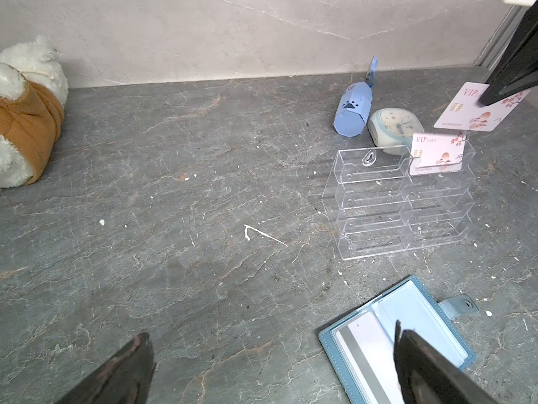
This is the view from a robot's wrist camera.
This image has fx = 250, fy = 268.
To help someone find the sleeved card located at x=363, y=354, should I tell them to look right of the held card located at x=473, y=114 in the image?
no
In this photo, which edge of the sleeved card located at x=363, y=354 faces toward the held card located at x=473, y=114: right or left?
right
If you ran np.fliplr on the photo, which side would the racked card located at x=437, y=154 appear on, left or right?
left
